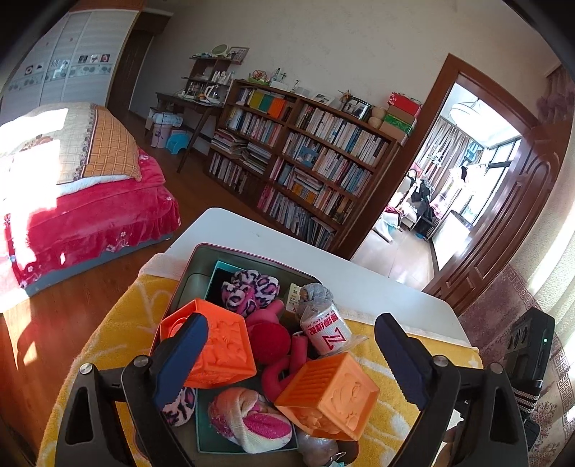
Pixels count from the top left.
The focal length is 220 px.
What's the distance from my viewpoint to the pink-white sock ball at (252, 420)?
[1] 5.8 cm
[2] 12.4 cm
2
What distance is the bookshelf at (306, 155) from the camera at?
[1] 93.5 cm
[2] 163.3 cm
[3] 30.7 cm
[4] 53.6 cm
2
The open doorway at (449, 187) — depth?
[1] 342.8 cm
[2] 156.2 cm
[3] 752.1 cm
1
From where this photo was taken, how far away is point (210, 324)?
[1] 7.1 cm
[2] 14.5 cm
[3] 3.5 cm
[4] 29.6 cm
2
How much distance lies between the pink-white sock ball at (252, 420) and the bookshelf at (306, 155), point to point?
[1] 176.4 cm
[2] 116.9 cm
1
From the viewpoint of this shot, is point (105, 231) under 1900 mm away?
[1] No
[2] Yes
2
